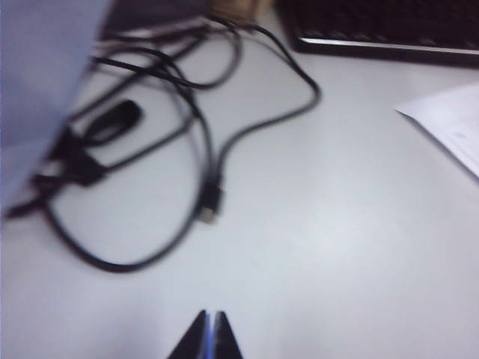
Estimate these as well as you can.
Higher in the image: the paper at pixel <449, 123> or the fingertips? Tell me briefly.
In the image, the paper at pixel <449, 123> appears higher than the fingertips.
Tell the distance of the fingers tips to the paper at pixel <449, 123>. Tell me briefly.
Looks like 28.0 cm.
